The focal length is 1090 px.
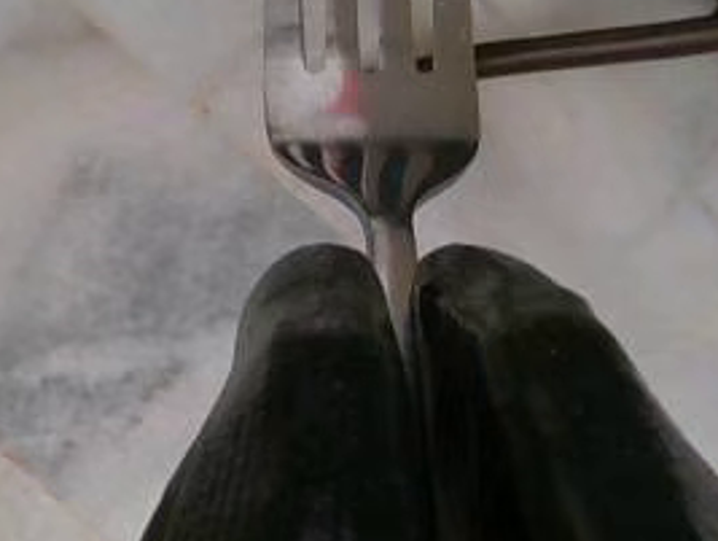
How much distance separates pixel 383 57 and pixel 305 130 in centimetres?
1.2

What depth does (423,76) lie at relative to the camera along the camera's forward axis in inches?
4.58

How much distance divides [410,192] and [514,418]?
0.048 meters

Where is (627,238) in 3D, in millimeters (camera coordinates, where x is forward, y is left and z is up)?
(768, -181, 21)

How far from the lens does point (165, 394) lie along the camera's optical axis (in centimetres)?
66.3

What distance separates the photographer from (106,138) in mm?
695

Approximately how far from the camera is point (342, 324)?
77mm

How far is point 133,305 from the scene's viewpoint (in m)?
0.671

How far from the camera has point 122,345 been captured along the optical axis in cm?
66.3

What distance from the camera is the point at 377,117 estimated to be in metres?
0.114

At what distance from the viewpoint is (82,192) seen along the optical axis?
682 mm

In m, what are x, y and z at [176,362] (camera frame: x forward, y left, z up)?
(0.669, 0.115, -0.057)

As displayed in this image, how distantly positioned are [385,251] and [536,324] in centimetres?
3.4

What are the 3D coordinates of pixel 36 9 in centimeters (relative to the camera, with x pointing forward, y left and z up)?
(70.6, 21.4, 17.3)

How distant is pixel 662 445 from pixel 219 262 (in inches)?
24.96

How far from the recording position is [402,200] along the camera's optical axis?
11.2 cm
